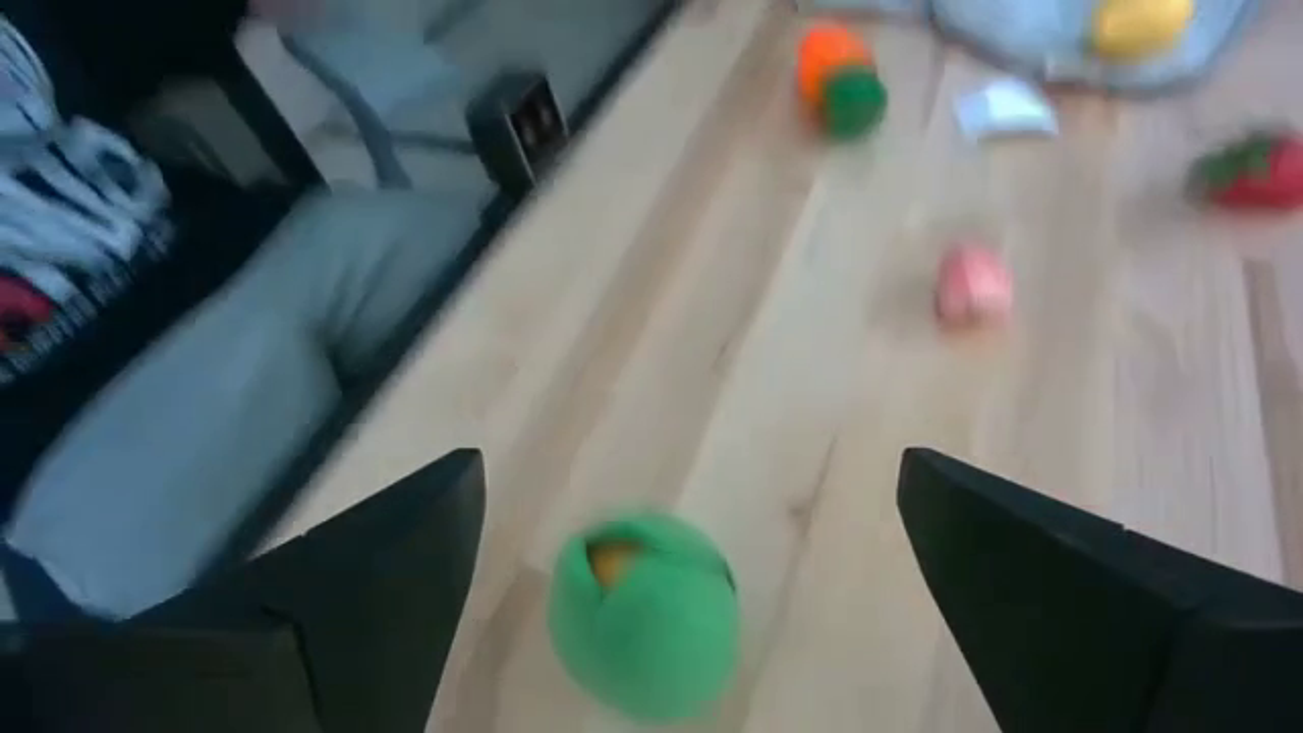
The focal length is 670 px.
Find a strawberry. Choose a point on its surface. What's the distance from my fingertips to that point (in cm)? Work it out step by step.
Where the fingertips would meet: at (712, 478), depth ~ 10.9 cm
Strawberry: at (1247, 176), depth ~ 27.1 cm
Forward = object depth - fingertip depth = 27.1 - 10.9 = 16.2 cm
Right of the fingertips ~ 23.7 cm
Down from the fingertips ~ -9.7 cm
Total distance = sqrt(forward**2 + right**2 + down**2) = sqrt(16.2**2 + 23.7**2 + (-9.7)**2) = 30.3 cm
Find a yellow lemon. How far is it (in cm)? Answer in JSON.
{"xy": [1120, 39], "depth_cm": 33.6}
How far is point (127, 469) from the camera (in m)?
0.507
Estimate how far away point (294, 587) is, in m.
0.061
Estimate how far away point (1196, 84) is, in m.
0.338
